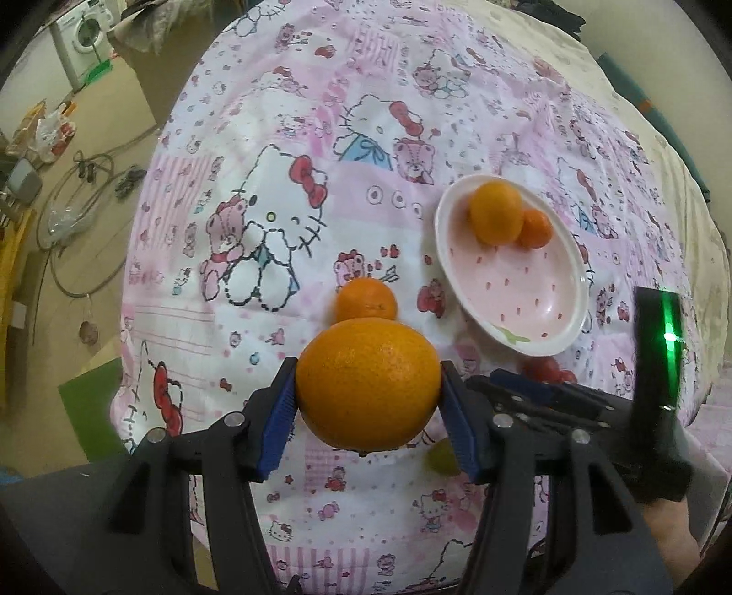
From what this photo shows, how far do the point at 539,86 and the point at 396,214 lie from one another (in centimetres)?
48.1

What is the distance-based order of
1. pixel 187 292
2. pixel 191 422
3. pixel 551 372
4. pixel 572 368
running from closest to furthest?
pixel 191 422 → pixel 187 292 → pixel 551 372 → pixel 572 368

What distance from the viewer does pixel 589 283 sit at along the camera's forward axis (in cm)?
26.7

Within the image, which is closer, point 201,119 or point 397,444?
point 397,444

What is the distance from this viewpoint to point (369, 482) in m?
0.171

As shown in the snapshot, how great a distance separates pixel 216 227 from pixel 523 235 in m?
0.290

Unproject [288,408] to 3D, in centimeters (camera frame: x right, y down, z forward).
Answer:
(-2.8, 4.1, 9.2)

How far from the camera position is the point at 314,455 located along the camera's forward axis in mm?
164

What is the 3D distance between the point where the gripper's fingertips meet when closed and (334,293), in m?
0.090

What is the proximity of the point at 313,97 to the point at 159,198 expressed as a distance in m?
0.193

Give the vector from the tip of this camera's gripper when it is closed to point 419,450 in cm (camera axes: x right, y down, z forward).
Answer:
(3.9, 8.4, 5.8)

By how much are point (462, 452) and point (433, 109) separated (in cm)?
36.7

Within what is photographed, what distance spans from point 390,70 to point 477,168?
20.8cm

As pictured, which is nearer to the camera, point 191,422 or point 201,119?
point 191,422

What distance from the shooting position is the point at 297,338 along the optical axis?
7.29 inches

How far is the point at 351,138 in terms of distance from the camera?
247 mm

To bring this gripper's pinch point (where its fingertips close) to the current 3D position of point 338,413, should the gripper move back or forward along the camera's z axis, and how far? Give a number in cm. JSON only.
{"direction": "back", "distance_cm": 4.1}

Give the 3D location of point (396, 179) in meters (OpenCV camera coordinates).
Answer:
(0.027, -0.107, 0.247)

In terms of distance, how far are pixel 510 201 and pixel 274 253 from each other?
8.17 inches

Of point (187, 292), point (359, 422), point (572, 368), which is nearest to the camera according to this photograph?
point (359, 422)

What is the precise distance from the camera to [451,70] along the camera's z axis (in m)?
0.325

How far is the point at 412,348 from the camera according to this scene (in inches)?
3.94

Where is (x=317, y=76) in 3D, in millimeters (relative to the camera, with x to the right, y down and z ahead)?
(-61, -264, 264)

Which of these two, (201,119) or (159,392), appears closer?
(159,392)

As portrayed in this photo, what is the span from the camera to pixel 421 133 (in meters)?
0.276

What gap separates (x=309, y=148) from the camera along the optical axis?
0.732ft

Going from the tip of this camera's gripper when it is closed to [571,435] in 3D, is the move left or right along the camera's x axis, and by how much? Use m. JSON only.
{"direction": "right", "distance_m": 0.058}
